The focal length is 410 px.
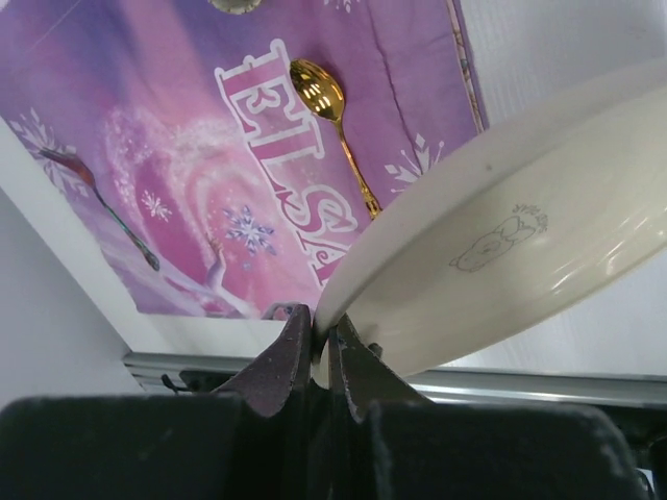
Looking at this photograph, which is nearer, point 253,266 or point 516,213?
point 516,213

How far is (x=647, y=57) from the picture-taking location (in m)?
0.22

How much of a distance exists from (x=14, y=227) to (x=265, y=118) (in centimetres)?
63.3

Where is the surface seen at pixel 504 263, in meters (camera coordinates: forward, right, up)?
(0.187, 0.079, -0.004)

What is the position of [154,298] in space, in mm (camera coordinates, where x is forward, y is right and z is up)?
(625, -274, -69)

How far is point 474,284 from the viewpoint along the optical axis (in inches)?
7.59

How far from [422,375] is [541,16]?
1.150 feet

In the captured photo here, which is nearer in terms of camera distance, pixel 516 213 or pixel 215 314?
pixel 516 213

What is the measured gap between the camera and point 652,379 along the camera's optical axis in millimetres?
327

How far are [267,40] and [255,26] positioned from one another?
1.3 centimetres

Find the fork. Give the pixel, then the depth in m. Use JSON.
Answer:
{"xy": [78, 165], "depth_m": 0.515}

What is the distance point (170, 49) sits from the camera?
0.35 metres

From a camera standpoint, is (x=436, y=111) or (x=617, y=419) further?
(x=617, y=419)

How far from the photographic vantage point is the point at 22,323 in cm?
72.8

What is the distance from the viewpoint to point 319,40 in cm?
29.1

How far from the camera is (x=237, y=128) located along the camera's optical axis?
367mm

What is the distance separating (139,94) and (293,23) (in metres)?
0.19

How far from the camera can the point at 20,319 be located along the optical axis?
2.382 ft
